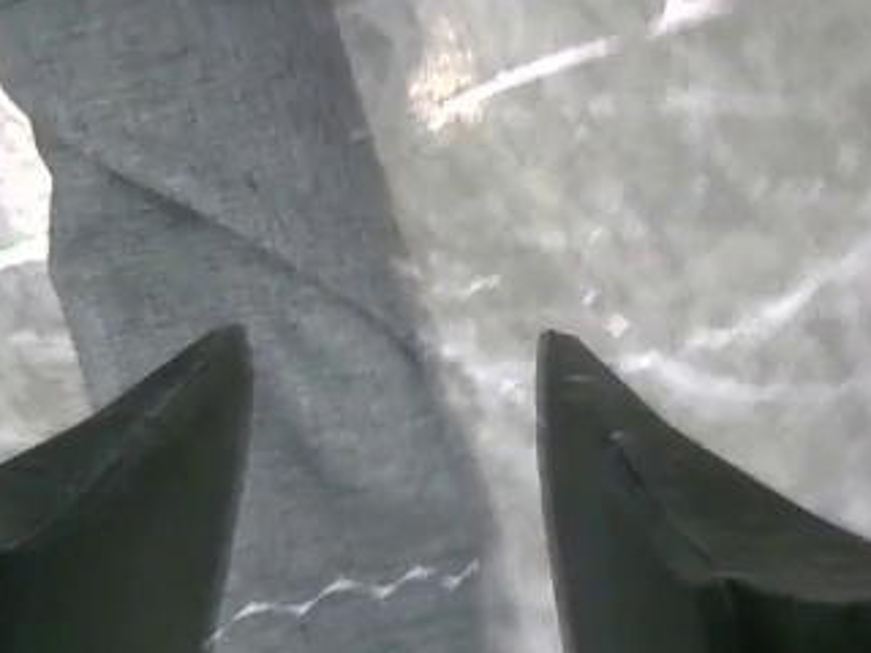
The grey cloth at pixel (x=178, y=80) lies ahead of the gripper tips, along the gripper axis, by 0.126 meters.
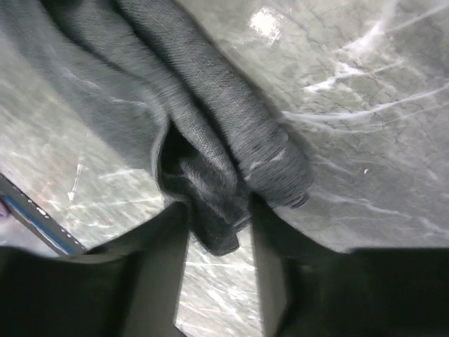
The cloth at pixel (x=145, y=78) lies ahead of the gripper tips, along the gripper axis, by 0.023 meters.
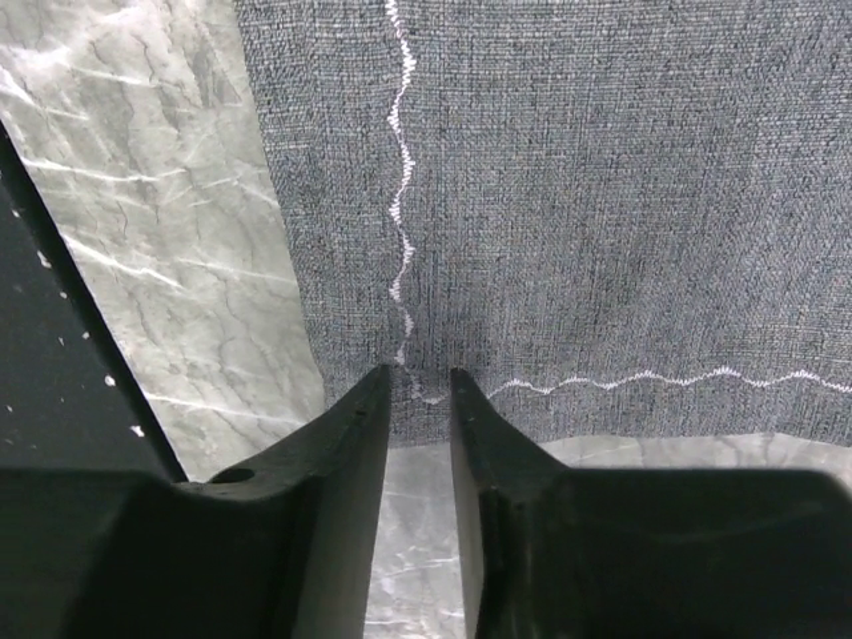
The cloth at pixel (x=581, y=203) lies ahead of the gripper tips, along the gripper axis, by 0.030 meters.
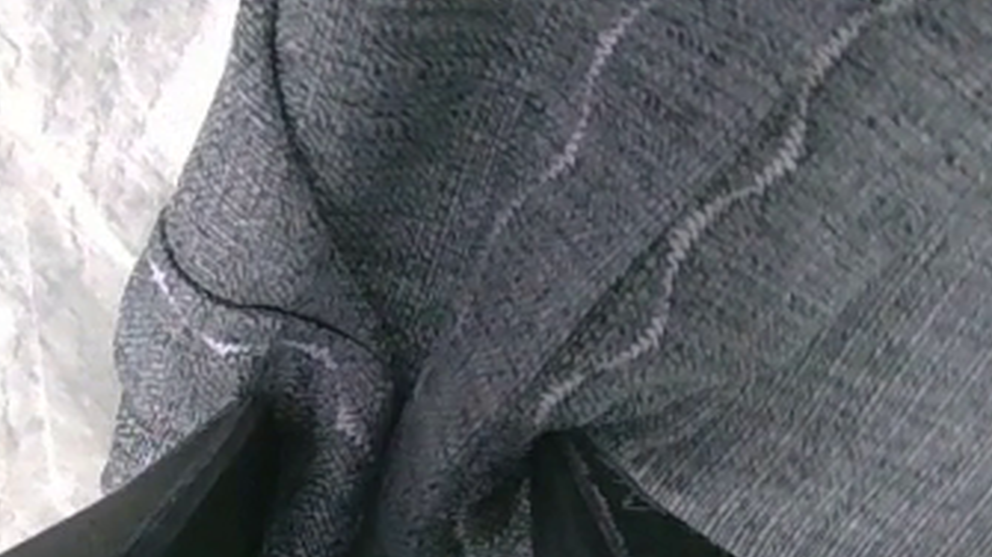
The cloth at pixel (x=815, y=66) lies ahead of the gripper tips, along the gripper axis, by 0.016 meters.
